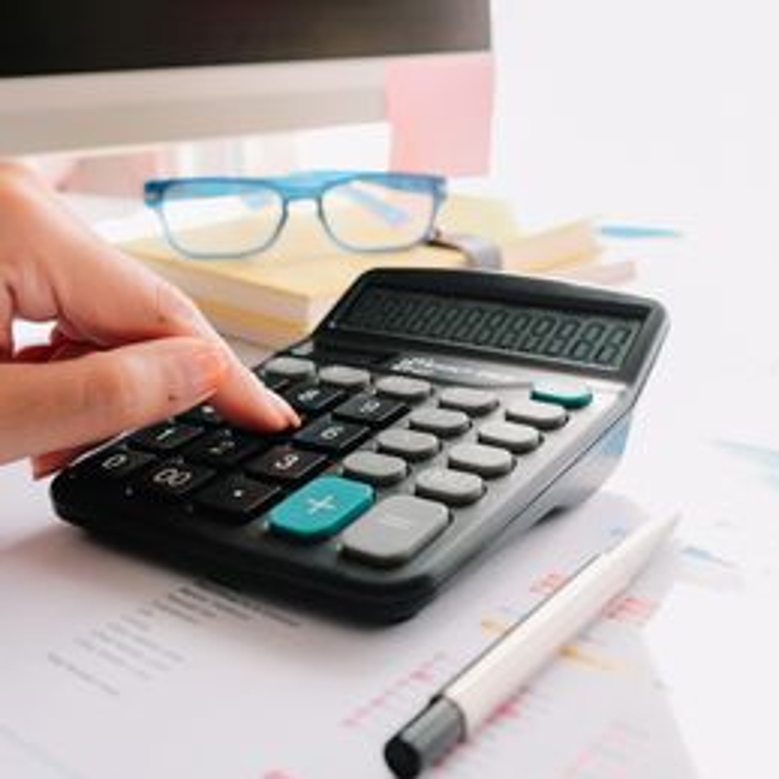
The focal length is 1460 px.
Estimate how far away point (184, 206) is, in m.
0.69
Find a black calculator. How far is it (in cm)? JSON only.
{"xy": [389, 443], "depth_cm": 42.3}
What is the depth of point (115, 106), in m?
0.59
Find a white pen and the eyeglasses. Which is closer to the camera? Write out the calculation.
White pen: at (521, 651), depth ≈ 34.5 cm
Eyeglasses: at (272, 206), depth ≈ 73.5 cm
Compare the depths: 34.5 < 73.5
Answer: white pen
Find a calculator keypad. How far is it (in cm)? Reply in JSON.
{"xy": [344, 458], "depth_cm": 41.9}
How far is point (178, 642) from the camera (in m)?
0.37
